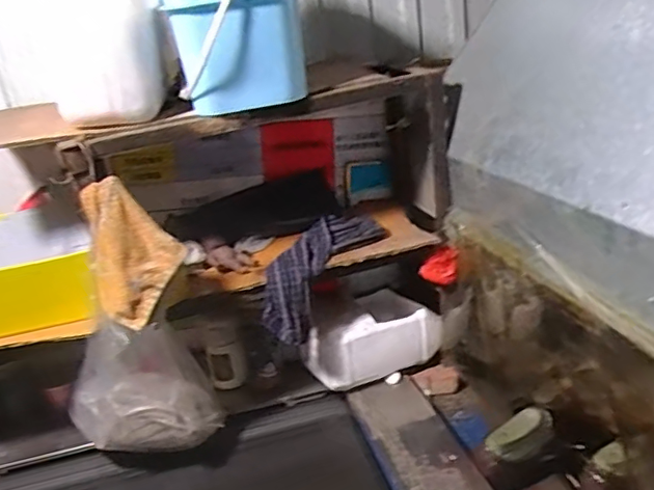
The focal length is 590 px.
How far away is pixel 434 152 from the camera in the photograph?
1101 mm

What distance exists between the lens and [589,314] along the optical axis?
30.17 inches

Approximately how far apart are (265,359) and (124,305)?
388mm

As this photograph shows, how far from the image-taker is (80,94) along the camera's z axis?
1.152 m

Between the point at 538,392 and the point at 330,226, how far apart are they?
462 mm

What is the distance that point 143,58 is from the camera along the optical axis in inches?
40.52

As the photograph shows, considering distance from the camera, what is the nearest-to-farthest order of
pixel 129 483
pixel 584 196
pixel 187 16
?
pixel 584 196 < pixel 187 16 < pixel 129 483

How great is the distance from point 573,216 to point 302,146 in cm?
61.1

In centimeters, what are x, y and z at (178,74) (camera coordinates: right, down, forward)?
(-26.0, -29.8, 102.4)

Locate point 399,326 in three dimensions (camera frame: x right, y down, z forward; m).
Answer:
(0.141, 0.159, 1.147)

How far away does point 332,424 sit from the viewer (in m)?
1.062

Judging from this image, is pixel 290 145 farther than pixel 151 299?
Yes

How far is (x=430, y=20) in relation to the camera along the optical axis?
1.185 metres

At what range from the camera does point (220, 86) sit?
2.961 feet

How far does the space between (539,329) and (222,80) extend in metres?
0.653

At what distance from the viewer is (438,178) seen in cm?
109.7

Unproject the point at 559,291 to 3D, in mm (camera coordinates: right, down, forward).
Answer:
(321, 64, 811)

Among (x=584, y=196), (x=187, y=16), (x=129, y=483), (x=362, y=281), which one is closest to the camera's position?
(x=584, y=196)

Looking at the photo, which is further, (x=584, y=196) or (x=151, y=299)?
(x=151, y=299)

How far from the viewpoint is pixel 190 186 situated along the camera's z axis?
1.158 metres

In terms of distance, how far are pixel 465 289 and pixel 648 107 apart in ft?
1.764

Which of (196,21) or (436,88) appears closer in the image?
(196,21)

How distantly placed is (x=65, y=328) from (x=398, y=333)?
0.594 metres
